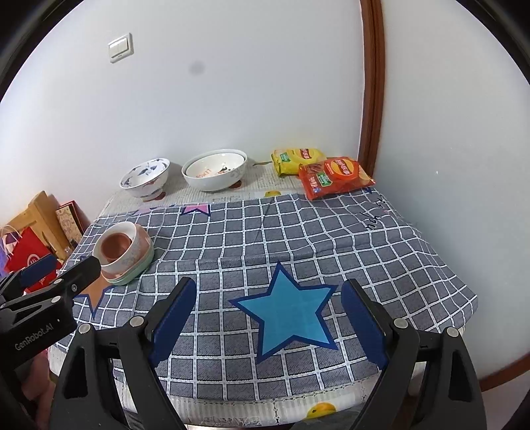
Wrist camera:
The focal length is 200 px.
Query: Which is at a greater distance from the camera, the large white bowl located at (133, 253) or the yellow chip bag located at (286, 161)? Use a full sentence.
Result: For the large white bowl located at (133, 253) versus the yellow chip bag located at (286, 161), the deeper object is the yellow chip bag.
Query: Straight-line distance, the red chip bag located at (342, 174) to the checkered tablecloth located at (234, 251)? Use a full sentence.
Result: The 3D distance between the red chip bag located at (342, 174) and the checkered tablecloth located at (234, 251) comes to 13.0 inches.
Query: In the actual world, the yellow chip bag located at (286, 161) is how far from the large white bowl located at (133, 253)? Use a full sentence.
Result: A string stretched from the yellow chip bag located at (286, 161) to the large white bowl located at (133, 253) would measure 18.1 inches.
